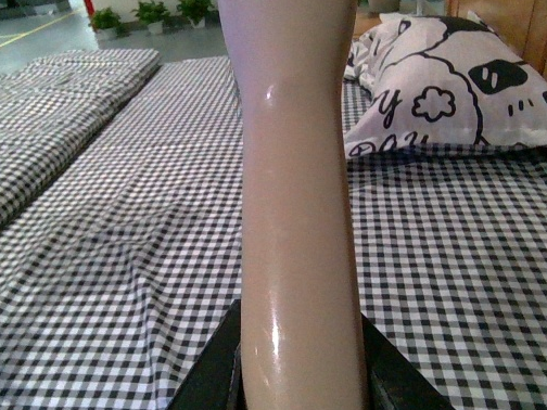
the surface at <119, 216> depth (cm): 81
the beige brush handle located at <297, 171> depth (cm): 10
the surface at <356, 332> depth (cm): 8
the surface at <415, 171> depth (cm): 83
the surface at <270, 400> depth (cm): 7
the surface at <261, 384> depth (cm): 7
